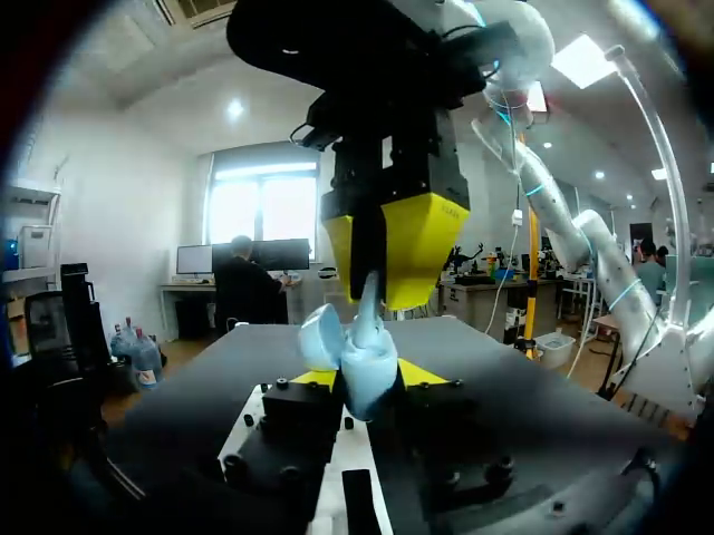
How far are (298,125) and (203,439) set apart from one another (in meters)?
2.916

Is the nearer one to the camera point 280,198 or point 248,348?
point 248,348

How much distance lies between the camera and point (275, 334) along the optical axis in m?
0.577

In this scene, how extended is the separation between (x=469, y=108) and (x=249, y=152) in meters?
2.859

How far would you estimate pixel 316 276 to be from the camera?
2.613 m

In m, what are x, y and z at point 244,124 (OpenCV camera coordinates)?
(-1.422, -1.724, 2.053)

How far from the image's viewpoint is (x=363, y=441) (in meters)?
0.199

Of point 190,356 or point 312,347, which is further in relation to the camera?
point 190,356

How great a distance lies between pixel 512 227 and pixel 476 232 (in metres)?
0.660

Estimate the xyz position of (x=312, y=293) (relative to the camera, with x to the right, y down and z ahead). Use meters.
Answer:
(-0.616, 0.240, 2.607)

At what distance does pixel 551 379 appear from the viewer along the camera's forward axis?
0.260 m

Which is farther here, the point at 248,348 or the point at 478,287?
the point at 478,287

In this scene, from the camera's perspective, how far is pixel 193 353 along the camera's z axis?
1.815 metres

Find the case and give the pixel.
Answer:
[359, 354]

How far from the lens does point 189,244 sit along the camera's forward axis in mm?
2518

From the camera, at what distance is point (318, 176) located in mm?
2764

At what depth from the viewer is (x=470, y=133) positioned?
256.3cm

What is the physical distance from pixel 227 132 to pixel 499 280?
3292mm
